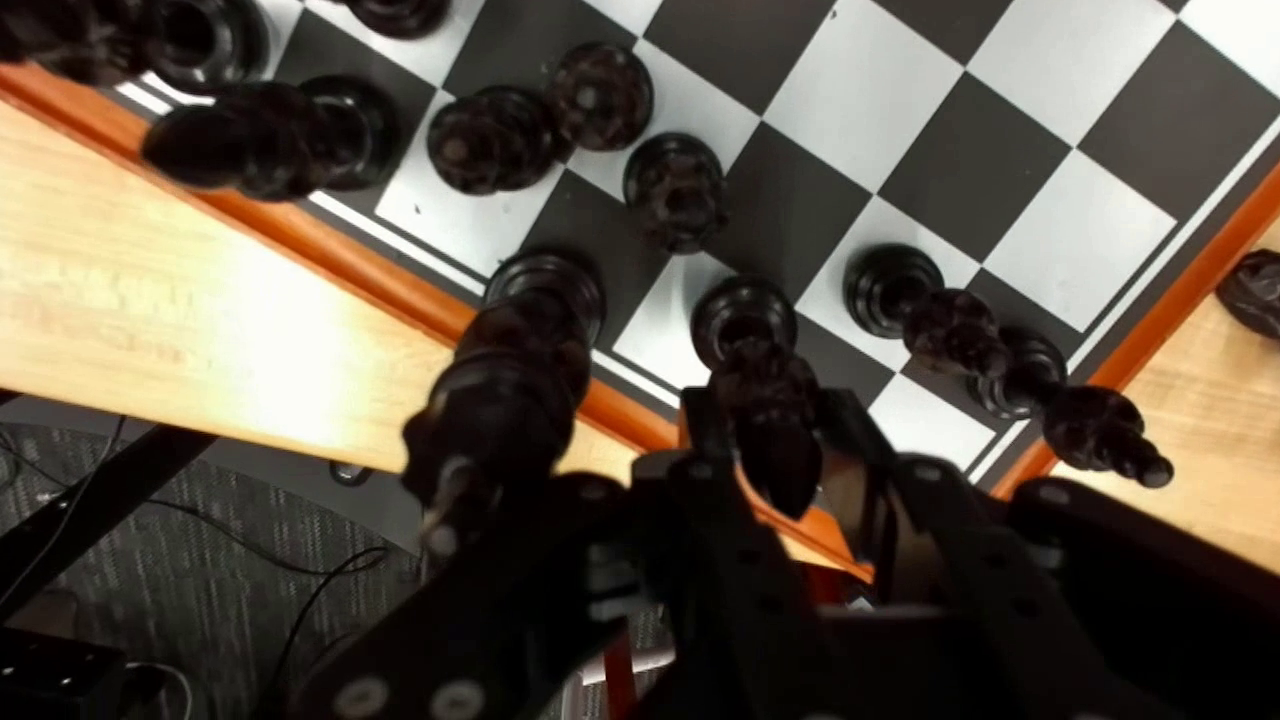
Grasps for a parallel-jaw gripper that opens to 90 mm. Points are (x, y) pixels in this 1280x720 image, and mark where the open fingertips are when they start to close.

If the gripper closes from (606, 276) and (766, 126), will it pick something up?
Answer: Yes

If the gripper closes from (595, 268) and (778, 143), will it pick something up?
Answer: Yes

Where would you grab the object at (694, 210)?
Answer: [[591, 298], [776, 89]]

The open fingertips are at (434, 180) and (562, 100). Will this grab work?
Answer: No

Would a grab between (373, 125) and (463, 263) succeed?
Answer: No

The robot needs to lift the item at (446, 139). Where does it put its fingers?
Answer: [[463, 49], [520, 229]]

